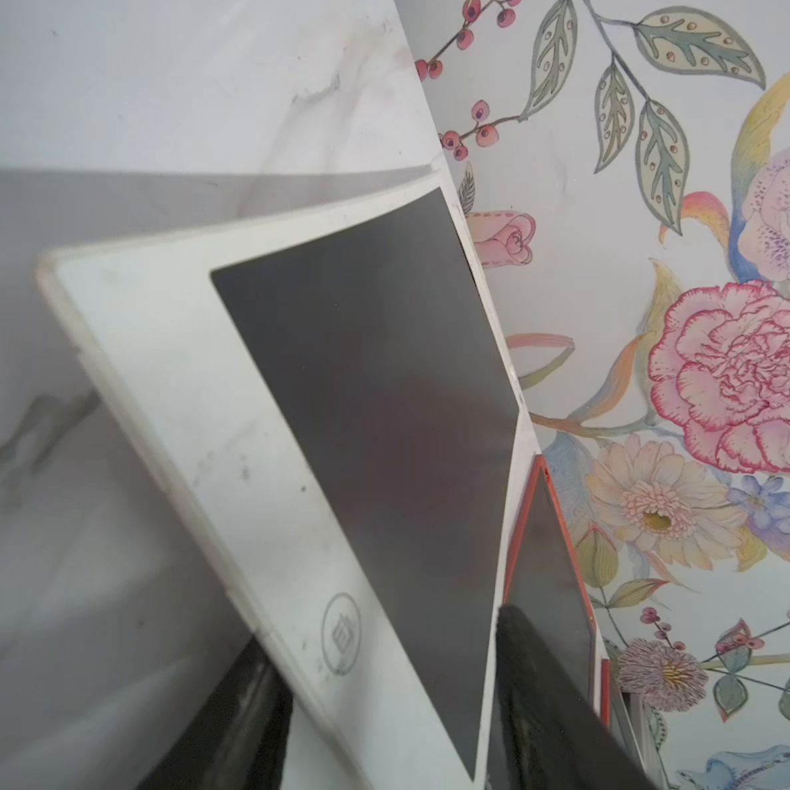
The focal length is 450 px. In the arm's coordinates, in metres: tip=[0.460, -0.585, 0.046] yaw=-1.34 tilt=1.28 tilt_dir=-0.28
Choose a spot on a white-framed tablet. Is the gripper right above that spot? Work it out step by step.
White-framed tablet: at (361, 420)
Where the gripper would land: (381, 634)
Error right in the image ≈ -0.008 m
Error up in the image ≈ 0.046 m
Image right, in the arm's axes = (cos(yaw), sin(yaw)) = (cos(-1.34), sin(-1.34)) = (0.229, -0.973)
Image up, in the arm's axes = (-sin(yaw), cos(yaw)) = (0.973, 0.229)
Move = error right · image right + error up · image up = -0.008 · (0.229, -0.973) + 0.046 · (0.973, 0.229) = (0.043, 0.018) m
Target = tip + move = (0.460, -0.585) + (0.043, 0.018) = (0.503, -0.567) m
Length of the move = √(0.043² + 0.018²) = 0.047 m
Lined up (within 0.02 m)? 0.047 ≥ 0.02, so no
